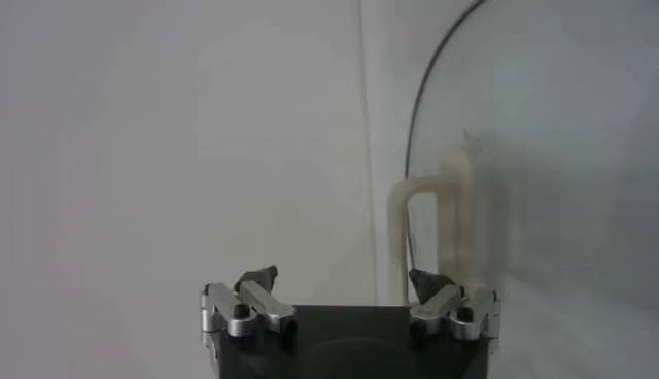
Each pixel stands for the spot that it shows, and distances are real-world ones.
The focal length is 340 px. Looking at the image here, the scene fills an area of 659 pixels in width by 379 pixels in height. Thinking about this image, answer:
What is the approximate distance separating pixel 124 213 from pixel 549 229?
0.49m

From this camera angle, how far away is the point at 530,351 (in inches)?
7.97

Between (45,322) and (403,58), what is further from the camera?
(45,322)

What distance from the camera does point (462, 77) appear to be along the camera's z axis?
0.767ft

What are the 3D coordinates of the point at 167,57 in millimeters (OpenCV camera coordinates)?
(-212, -172, 434)

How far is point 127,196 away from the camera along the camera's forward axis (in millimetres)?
456

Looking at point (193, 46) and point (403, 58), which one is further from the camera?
point (193, 46)

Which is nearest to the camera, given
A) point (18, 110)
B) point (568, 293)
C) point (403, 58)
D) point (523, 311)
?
point (568, 293)

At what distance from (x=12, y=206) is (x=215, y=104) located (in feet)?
0.96

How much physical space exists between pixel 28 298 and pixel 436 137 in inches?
22.32

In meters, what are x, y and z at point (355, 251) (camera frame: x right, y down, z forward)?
(0.038, 0.093, 0.519)

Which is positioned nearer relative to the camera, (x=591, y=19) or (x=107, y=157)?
(x=591, y=19)

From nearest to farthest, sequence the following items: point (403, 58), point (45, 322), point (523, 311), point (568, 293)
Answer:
point (568, 293)
point (523, 311)
point (403, 58)
point (45, 322)

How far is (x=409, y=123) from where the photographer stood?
33.4cm

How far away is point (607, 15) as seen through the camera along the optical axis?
0.439 ft

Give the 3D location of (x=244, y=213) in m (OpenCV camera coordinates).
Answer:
(-0.124, 0.033, 0.484)

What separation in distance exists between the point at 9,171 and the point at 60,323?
0.717 ft

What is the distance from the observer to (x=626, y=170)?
0.14 metres

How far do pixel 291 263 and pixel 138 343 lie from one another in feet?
0.83

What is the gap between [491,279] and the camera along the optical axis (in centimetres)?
25.2

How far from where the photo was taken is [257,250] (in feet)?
1.63

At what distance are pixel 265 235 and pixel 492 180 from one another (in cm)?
34.9

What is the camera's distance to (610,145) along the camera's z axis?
14.0 cm
